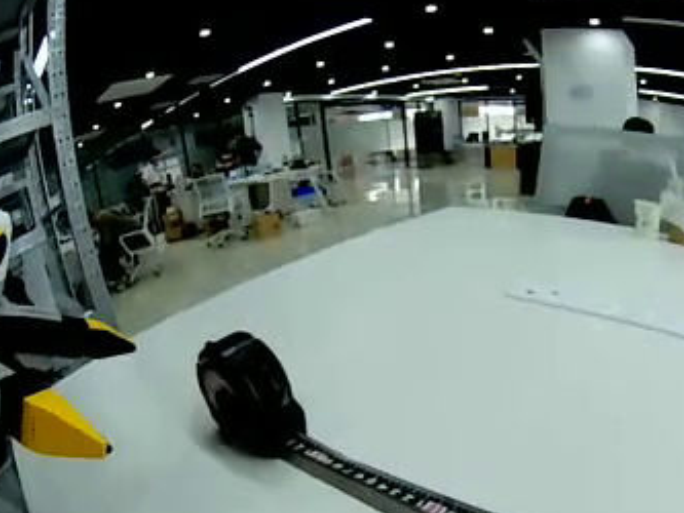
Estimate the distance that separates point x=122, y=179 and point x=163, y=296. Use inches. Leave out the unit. 111
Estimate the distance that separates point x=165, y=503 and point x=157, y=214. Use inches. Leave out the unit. 201
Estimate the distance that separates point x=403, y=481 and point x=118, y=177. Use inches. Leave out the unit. 232
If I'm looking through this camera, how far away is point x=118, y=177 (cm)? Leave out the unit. 517
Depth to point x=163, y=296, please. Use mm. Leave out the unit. 3219
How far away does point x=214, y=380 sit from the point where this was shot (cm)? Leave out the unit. 31
